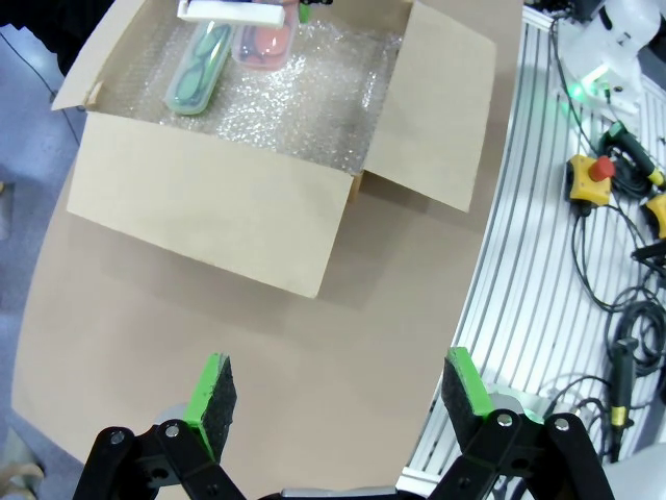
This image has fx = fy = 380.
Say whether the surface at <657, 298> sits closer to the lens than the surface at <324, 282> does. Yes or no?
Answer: No
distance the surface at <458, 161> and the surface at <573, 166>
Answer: 37.6 cm
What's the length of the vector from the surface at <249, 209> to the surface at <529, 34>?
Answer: 76.4 cm
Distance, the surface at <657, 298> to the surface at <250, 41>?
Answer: 85.8 cm
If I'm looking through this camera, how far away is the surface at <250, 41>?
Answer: 33.9 cm
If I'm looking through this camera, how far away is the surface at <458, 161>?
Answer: 37.7 cm
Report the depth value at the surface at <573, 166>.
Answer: 58.1 cm
